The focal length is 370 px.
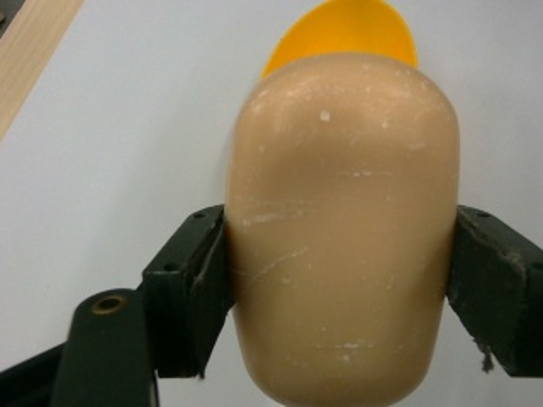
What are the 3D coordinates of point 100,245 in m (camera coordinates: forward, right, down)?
(0.243, -0.107, 0.026)

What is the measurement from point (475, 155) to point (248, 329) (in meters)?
0.178

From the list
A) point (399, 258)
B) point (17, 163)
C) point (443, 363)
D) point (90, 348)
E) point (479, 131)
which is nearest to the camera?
point (90, 348)

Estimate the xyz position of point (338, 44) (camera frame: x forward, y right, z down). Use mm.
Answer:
(193, 36, -85)

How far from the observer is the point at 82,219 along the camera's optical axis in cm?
25.3

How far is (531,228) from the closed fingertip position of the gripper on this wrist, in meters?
0.138

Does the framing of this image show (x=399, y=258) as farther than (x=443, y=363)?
No

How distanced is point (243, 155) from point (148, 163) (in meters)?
0.191

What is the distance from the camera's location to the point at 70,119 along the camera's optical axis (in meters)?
0.286

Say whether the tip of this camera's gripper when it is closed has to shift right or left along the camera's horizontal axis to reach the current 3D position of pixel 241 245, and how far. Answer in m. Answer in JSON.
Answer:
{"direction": "left", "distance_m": 0.028}

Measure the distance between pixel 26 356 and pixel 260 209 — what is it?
0.735 feet

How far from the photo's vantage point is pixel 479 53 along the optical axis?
224 millimetres

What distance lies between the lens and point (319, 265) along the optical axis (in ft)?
0.260

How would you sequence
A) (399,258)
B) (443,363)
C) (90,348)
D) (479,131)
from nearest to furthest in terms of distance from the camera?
(90,348), (399,258), (443,363), (479,131)

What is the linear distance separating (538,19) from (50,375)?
302 mm

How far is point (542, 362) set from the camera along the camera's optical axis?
65 mm

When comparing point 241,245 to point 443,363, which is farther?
point 443,363

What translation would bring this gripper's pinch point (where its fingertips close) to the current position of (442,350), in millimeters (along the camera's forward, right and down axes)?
(65, 64, 67)

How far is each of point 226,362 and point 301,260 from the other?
0.143m

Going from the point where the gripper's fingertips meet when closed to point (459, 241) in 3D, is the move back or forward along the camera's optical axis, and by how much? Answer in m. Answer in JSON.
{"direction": "back", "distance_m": 0.026}

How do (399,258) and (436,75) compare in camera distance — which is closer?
(399,258)

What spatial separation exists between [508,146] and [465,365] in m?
0.123

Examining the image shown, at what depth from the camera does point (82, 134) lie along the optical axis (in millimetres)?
278

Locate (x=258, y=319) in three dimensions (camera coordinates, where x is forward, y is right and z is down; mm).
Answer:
(87, -3, 27)

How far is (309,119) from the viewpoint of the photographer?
0.074 m

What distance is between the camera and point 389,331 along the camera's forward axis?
81 mm

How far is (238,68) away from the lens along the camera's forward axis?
0.265 meters
